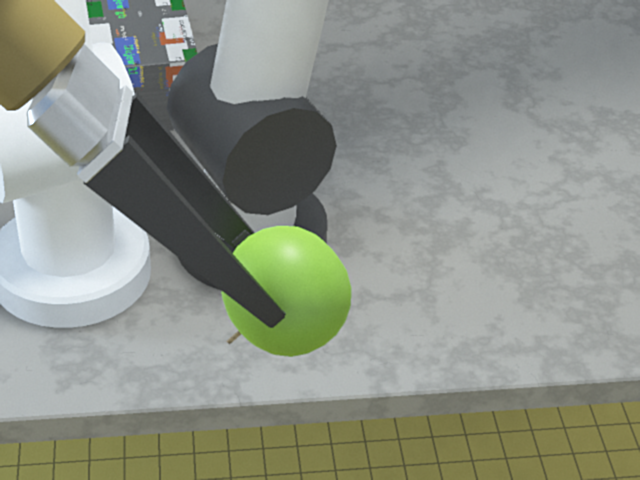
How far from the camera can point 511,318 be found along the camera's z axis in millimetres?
1139

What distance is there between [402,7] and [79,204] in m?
0.592

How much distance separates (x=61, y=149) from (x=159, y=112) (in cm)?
73.9

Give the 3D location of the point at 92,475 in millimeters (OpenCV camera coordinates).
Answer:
(-332, 344, 1944)

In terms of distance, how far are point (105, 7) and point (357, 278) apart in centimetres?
41.1

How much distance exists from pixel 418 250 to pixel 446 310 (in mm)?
81

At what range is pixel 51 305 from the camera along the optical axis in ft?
3.587

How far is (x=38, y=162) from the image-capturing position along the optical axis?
101.0 centimetres

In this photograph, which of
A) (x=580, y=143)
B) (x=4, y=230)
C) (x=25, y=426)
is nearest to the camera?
(x=25, y=426)

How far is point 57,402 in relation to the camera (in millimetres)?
1051

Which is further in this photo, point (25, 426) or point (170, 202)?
point (25, 426)

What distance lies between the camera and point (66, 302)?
3.584 ft

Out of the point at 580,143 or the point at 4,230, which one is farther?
the point at 580,143

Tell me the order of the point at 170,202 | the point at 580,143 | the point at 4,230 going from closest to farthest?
the point at 170,202
the point at 4,230
the point at 580,143

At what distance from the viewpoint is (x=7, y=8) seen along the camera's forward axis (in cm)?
59.1

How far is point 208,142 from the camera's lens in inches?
42.21

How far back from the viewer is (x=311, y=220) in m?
1.176

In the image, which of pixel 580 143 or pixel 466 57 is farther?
pixel 466 57

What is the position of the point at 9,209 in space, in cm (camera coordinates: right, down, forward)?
(-28.7, -2.8, 123.1)

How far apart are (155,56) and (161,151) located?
62.8 cm

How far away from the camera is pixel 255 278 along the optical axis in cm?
64.5

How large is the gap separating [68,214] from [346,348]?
0.252 metres

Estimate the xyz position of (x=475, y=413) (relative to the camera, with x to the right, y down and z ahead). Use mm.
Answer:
(240, 268, 2058)
